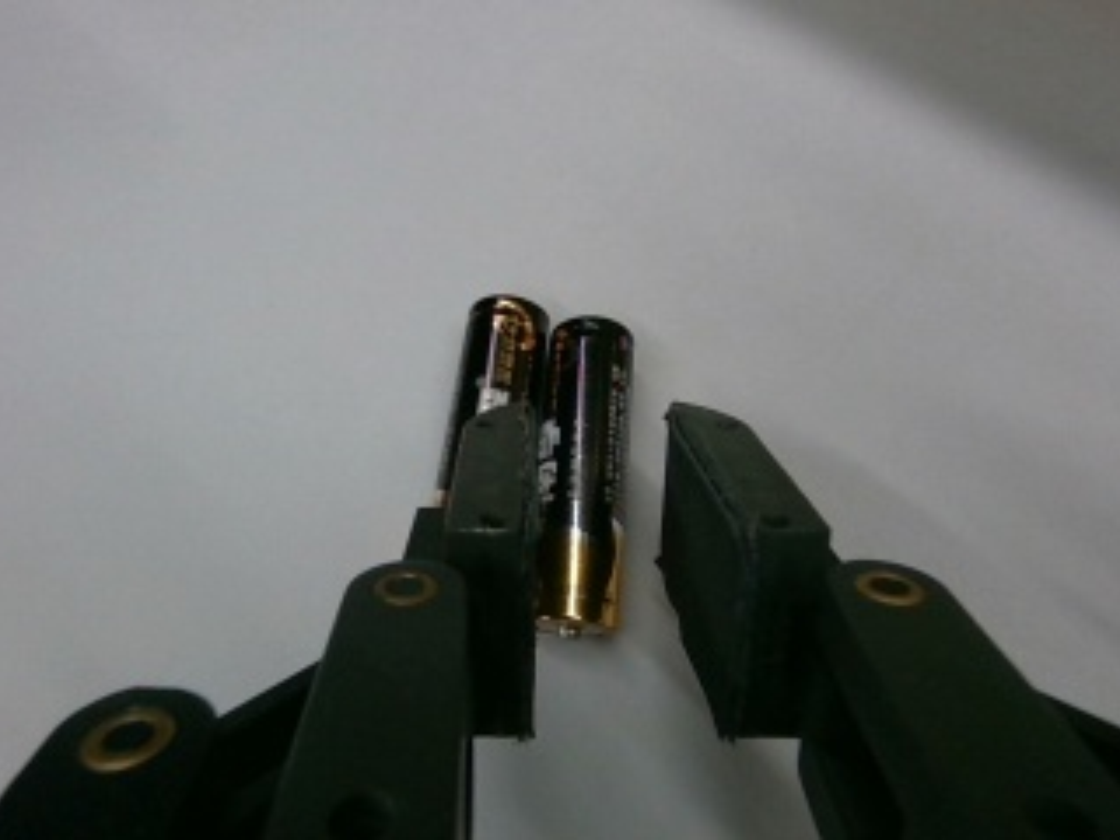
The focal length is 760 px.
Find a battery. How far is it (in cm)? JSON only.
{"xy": [589, 369], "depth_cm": 10.0}
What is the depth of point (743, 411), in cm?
12.5
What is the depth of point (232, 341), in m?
0.144
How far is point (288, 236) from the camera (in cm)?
15.3
